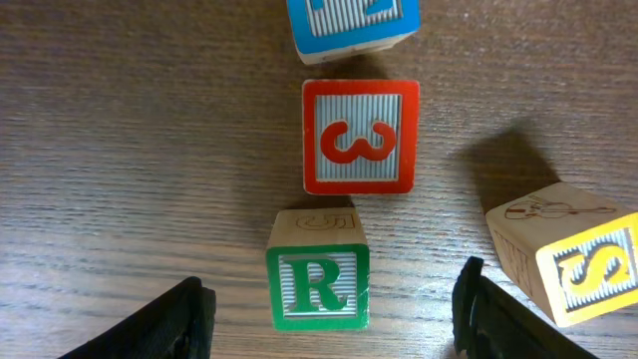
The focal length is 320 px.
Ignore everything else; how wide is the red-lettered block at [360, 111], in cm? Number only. 3.0
